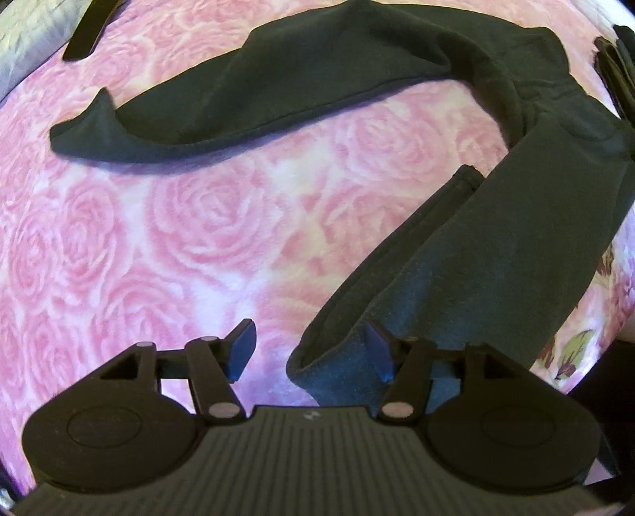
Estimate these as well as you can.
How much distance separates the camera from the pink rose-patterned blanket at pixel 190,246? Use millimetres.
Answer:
227mm
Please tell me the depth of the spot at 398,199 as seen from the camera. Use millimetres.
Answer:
240mm
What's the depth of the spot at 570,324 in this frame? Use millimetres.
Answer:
224mm
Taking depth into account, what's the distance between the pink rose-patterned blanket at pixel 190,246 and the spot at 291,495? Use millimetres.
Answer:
221mm
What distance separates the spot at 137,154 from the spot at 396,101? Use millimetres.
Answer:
254mm
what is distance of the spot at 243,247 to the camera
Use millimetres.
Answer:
229mm
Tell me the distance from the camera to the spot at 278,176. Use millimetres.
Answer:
238mm
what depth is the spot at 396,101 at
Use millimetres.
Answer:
256mm
